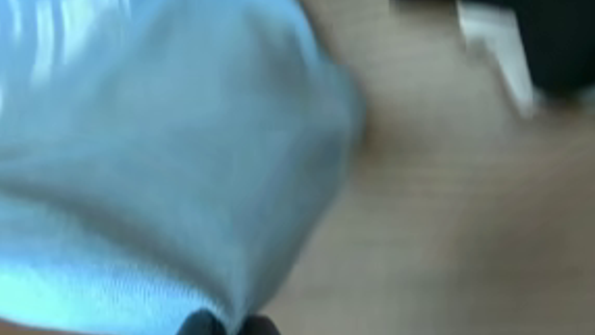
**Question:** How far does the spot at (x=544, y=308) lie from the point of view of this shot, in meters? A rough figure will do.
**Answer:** 0.41 meters.

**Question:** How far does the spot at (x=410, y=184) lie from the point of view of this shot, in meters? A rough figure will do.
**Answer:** 0.42 meters.

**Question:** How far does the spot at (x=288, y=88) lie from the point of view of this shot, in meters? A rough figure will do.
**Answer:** 0.41 meters.

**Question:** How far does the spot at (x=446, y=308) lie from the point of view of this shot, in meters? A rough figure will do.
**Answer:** 0.42 meters.

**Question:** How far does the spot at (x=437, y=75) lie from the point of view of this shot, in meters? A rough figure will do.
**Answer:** 0.42 meters.

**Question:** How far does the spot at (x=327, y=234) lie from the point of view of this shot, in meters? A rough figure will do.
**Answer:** 0.44 meters.

